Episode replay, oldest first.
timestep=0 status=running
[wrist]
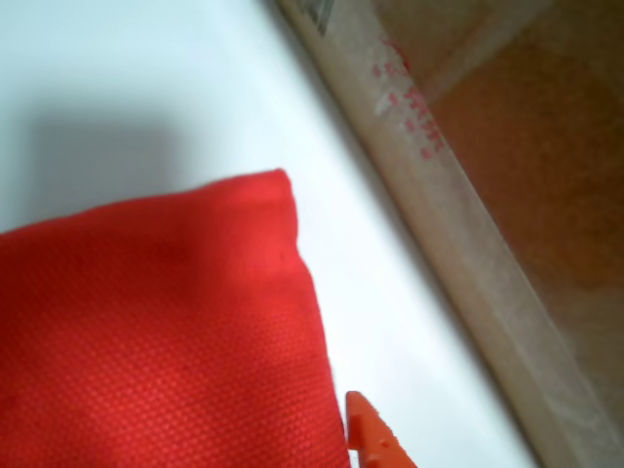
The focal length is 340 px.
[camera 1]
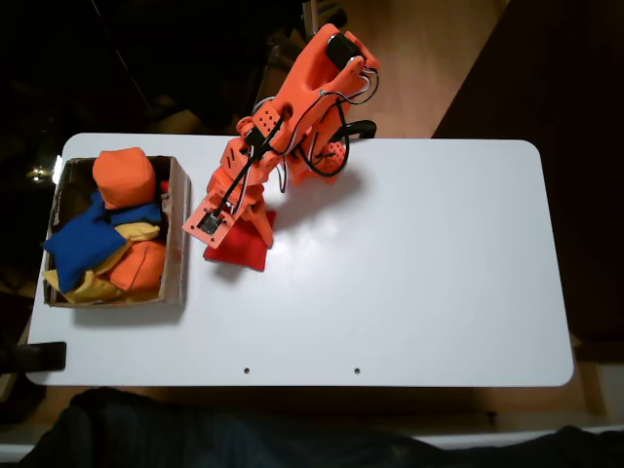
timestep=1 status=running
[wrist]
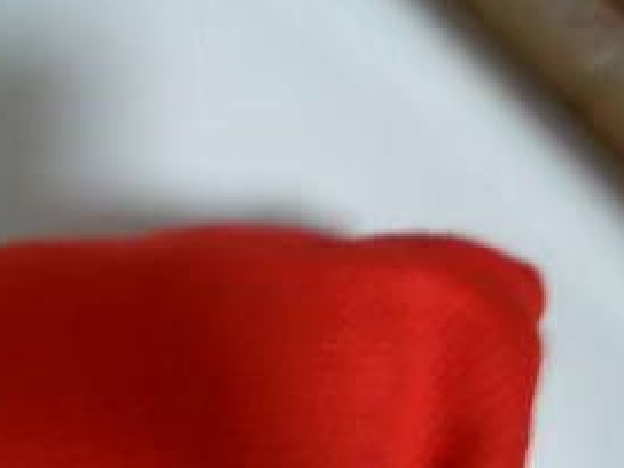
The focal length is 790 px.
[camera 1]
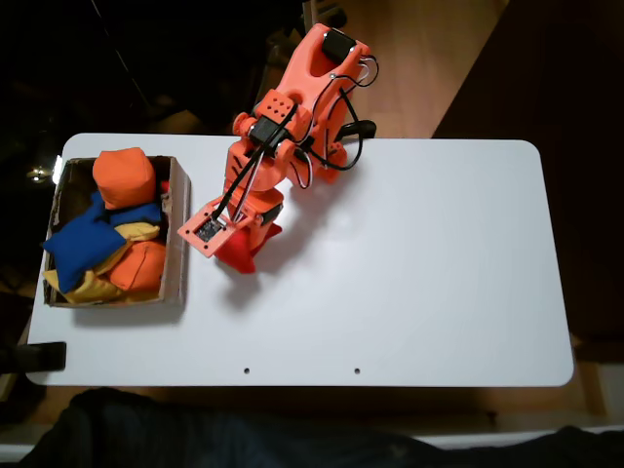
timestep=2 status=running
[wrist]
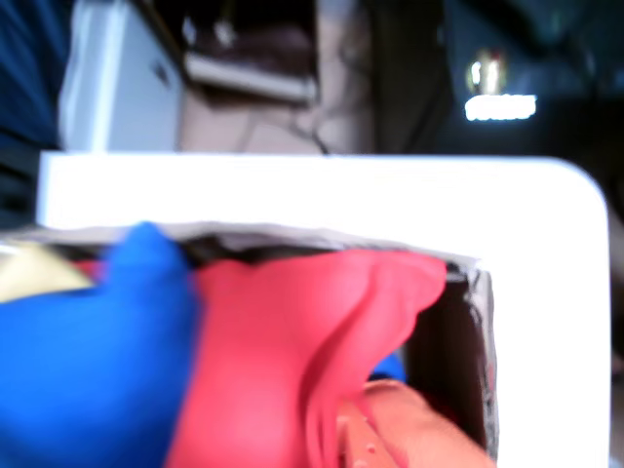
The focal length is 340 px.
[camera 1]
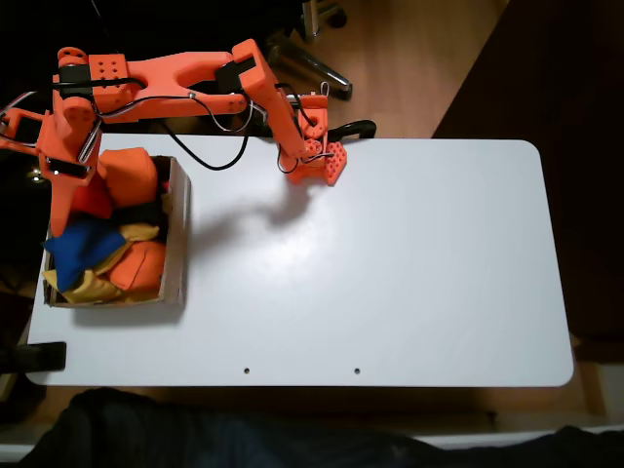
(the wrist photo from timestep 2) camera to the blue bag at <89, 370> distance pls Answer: Its depth is about 9.8 centimeters.
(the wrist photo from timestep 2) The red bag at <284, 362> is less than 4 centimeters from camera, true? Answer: No.
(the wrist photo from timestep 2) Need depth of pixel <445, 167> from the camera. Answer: Approximately 19.0 centimeters.
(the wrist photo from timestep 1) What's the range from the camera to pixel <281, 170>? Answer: Somewhere near 13.7 centimeters.
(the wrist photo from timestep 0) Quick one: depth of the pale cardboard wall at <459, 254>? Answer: I'd say 8.4 centimeters.
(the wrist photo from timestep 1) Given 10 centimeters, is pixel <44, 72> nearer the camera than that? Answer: No.
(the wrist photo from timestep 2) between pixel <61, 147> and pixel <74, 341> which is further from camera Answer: That would be pixel <61, 147>.
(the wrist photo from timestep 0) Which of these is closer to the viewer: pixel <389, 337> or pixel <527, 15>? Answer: Going with pixel <527, 15>.
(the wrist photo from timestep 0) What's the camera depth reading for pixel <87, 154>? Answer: I'd say 8.1 centimeters.
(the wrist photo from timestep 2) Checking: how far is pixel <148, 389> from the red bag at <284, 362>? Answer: That's roughly 4.1 centimeters.
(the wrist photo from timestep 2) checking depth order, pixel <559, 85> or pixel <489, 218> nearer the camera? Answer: The closer one is pixel <489, 218>.
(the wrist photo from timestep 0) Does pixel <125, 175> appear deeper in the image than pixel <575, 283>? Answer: Yes.
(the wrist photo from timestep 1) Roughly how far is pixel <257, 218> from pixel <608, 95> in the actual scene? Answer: It comes to 5.5 centimeters.
